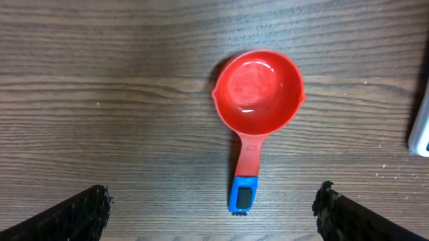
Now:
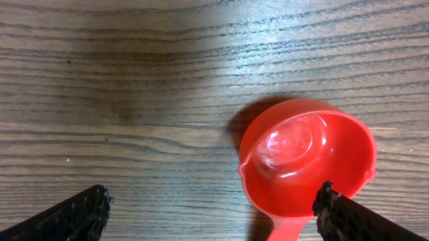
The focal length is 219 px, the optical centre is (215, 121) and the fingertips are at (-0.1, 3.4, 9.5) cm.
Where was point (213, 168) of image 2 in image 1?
[200, 109]
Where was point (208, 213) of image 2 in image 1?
[197, 146]
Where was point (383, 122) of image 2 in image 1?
[321, 72]
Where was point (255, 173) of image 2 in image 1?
[226, 102]
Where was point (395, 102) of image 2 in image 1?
[327, 56]
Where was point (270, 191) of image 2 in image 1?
[239, 118]
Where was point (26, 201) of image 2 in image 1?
[68, 136]
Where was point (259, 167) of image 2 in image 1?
[230, 100]
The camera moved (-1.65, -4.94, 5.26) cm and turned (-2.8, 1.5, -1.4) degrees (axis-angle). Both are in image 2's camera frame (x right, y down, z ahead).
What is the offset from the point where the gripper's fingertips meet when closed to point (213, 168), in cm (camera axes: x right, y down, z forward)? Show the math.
In image 1: (200, 109)
Lens distortion: small
Corrected for the turn = (200, 109) rotated by (2.8, -1.5, 1.4) degrees = (195, 98)
Shift in y = 98 - 168 = -70 px
Pixels from centre = 98 - 121 = -23 px
Depth = (focal length · move down - pixels from centre · move ahead) / shift = (219 · (-4.94) - (-23) · 5.26) / (-70) = (-1081.86 - (-120.98)) / (-70) = -960.88 / (-70) = 13.7 cm
Right of the camera = (x - centre x) · depth / focal length = (213 - 215) · 13.7 / 219 = -0.1 cm
Down from the camera = (y - centre y) · depth / focal length = (168 - 121) · 13.7 / 219 = 2.9 cm
From the fingertips = (right, down, depth) - fingertips = (-0.1, 2.9, 13.7) - (-0.1, 3.4, 9.5) = (0.0, -0.5, 4.2) cm
Would the fingertips close on that exact spot? no
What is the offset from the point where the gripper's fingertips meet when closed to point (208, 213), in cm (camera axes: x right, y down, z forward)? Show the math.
In image 1: (197, 146)
Lens distortion: small
Corrected for the turn = (197, 146) rotated by (2.8, -1.5, 1.4) degrees = (191, 135)
Shift in y = 135 - 213 = -78 px
Pixels from centre = 135 - 121 = 14 px
Depth = (focal length · move down - pixels from centre · move ahead) / shift = (219 · (-4.94) - 14 · 5.26) / (-78) = (-1081.86 - 73.64) / (-78) = -1155.5 / (-78) = 14.8 cm
Right of the camera = (x - centre x) · depth / focal length = (208 - 215) · 14.8 / 219 = -0.5 cm
Down from the camera = (y - centre y) · depth / focal length = (213 - 121) · 14.8 / 219 = 6.2 cm
From the fingertips = (right, down, depth) - fingertips = (-0.5, 6.2, 14.8) - (-0.1, 3.4, 9.5) = (-0.4, 2.8, 5.3) cm
Would the fingertips close on that exact spot? no
